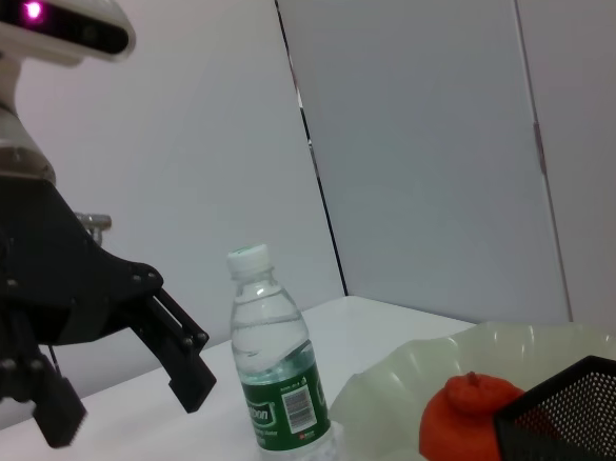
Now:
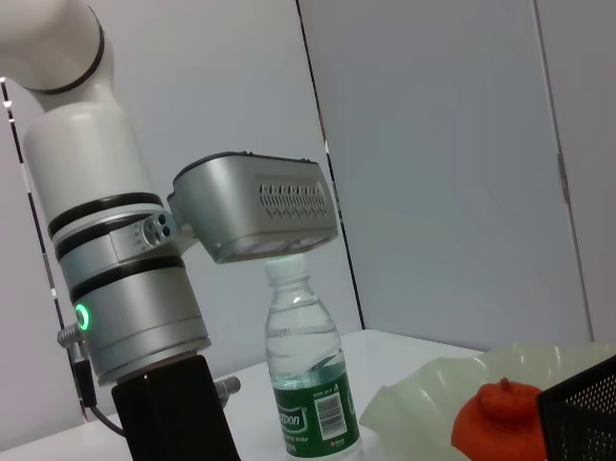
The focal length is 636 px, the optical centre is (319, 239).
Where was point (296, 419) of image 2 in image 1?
[264, 413]
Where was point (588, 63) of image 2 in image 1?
[563, 27]
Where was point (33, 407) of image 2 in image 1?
hidden
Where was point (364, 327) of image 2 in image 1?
[347, 294]
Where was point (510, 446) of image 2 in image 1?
[476, 444]
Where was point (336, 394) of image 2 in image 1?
[304, 387]
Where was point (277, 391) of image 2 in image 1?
[245, 385]
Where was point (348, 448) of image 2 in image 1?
[318, 440]
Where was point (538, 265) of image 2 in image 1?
[516, 237]
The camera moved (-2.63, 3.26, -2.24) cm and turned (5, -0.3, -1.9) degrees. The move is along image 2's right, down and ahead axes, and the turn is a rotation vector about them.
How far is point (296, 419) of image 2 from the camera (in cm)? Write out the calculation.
Match in image 1: (264, 413)
Lens distortion: small
Corrected for the turn = (264, 413) rotated by (-5, 0.3, 1.9) degrees = (259, 472)
Shift in y = 472 − 419 = 53 px
Pixels from centre = 472 − 239 = 233 px
Depth = (focal length × move down − pixels from centre × move ahead) ÷ shift = (636 × 3.26 − 233 × (-2.24)) ÷ 53 = (2073.36 − (-521.92)) ÷ 53 = 2595.28 ÷ 53 = 49.0 cm
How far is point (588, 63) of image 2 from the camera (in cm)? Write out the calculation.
Match in image 1: (563, 27)
Lens distortion: small
Corrected for the turn = (563, 27) rotated by (-5, 0.3, 1.9) degrees = (567, 95)
Shift in y = 95 − 63 = 32 px
Pixels from centre = 95 − 239 = -144 px
Depth = (focal length × move down − pixels from centre × move ahead) ÷ shift = (636 × 3.26 − (-144) × (-2.24)) ÷ 32 = (2073.36 − 322.56) ÷ 32 = 1750.8 ÷ 32 = 54.7 cm
